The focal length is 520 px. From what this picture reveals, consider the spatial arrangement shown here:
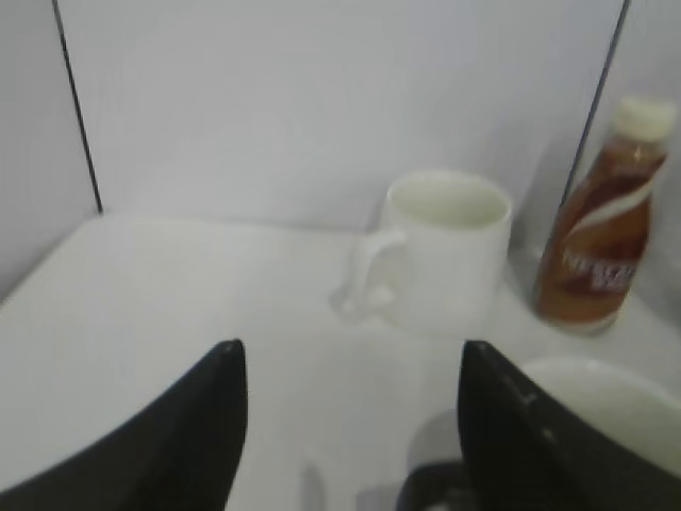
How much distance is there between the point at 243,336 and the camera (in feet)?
1.120

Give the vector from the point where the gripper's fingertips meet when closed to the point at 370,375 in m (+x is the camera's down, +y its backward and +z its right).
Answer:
(0.052, -0.199, 0.016)

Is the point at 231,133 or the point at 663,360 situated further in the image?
the point at 231,133

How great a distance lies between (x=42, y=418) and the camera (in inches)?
11.14

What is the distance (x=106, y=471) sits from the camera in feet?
0.228

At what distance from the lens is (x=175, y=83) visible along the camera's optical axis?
0.391 meters

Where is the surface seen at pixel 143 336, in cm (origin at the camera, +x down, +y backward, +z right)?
(6.3, -33.8, -12.7)

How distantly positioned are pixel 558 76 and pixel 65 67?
14.13 inches

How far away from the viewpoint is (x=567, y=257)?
1.098 feet

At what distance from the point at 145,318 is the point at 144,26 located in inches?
8.02

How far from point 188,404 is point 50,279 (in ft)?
1.139

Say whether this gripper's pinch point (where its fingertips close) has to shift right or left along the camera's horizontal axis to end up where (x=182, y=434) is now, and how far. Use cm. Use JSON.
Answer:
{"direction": "left", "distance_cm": 2.6}

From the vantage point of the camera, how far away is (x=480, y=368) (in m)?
0.103

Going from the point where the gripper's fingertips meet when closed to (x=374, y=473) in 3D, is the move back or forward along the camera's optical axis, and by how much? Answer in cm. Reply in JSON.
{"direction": "forward", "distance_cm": 14.4}

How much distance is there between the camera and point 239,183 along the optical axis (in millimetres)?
434

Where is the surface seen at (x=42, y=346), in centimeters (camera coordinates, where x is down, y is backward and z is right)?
(6.7, -32.7, -18.5)

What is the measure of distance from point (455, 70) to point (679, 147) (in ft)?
0.569

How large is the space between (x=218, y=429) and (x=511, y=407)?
0.052 meters

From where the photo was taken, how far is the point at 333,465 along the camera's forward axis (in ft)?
0.875

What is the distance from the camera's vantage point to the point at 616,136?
0.299 meters

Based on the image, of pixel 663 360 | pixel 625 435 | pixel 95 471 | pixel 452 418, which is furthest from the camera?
pixel 663 360

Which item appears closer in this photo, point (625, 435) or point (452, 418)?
point (625, 435)

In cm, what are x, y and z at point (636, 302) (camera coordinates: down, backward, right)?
(4.8, -38.9, 21.8)

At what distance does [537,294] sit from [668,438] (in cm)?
17.0

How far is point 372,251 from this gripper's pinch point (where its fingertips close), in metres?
0.193

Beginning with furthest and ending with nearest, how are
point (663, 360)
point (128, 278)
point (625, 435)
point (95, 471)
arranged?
point (128, 278) → point (663, 360) → point (625, 435) → point (95, 471)

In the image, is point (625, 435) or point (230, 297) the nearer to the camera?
point (625, 435)
